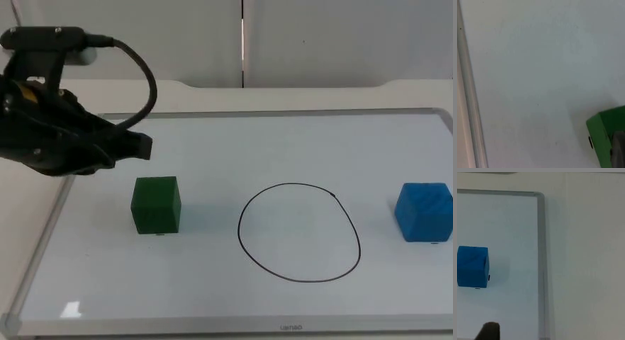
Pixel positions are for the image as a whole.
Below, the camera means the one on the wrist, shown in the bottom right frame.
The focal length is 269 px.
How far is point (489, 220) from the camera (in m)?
0.575
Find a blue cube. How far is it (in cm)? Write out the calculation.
Location: (473, 266)
Opposite edges: (471, 287), (473, 247)
Apparent size = √((473 - 471)² + (287 - 247)²) = 40 px
Real size ≈ 6.8 cm
Depth = focal length × real size / apparent size = 269 × 6.8 / 40 = 45.7 cm
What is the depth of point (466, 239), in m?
0.538
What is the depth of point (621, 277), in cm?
48.2
